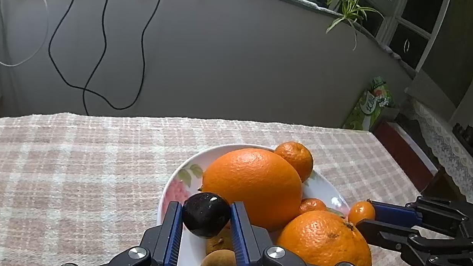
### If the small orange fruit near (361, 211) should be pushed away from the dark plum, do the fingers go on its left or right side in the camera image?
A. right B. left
B.

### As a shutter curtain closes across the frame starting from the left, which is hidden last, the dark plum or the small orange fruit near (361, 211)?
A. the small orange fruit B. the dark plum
A.

